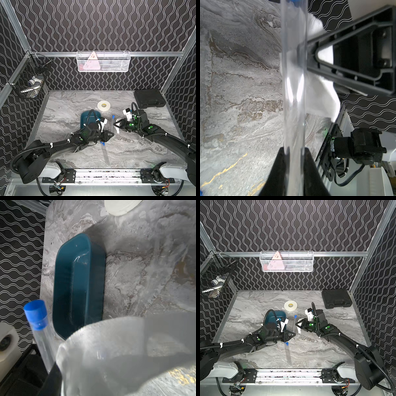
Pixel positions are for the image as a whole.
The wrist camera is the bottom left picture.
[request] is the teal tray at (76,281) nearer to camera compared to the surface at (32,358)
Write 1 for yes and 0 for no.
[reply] 0
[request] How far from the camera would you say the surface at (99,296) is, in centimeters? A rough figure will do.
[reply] 26 cm
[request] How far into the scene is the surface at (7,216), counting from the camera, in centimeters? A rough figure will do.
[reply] 50 cm
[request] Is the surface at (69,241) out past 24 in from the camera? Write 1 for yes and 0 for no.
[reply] 0
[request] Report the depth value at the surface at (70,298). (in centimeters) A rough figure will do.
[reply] 36 cm
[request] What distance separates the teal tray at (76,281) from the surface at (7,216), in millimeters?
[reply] 568 mm
